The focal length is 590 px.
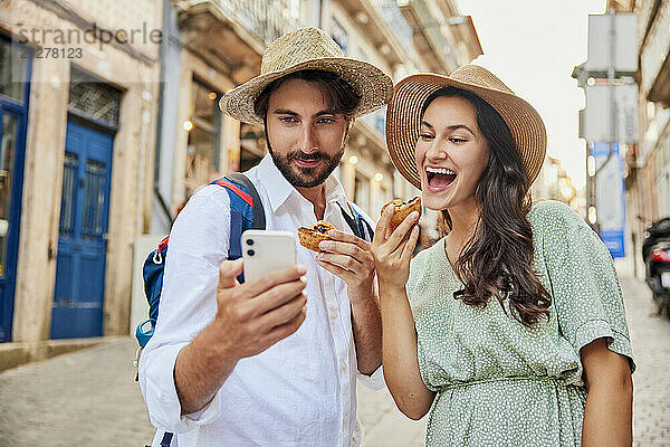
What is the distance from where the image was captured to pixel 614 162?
6.65 meters

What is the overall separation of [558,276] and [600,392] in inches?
15.2

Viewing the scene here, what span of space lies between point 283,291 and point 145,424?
4.56m

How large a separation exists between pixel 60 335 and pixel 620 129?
718cm

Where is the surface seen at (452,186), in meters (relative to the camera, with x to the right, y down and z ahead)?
(0.44, -0.14, 2.23)

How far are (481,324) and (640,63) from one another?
79.6 feet

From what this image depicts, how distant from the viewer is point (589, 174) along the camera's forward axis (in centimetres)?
550

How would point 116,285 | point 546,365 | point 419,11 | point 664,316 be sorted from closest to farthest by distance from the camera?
1. point 546,365
2. point 116,285
3. point 664,316
4. point 419,11

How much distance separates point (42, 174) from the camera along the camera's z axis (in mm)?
7473

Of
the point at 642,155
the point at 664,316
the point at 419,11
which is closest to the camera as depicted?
the point at 664,316

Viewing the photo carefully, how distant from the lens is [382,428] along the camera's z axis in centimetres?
528

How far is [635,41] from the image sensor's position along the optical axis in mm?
4895

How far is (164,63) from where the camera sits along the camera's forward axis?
980 centimetres

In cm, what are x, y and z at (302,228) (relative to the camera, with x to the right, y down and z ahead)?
(-11, 2, 197)

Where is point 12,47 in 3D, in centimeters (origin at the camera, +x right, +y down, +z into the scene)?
(-399, -218, 737)

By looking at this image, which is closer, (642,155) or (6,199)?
(6,199)

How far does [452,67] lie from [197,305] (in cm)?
3209

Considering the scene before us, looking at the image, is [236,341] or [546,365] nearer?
[236,341]

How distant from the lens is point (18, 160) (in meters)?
7.31

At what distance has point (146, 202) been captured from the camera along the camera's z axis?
932 cm

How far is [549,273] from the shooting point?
2.03 m

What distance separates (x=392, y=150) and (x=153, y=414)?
1708 mm

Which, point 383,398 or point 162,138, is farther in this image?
point 162,138
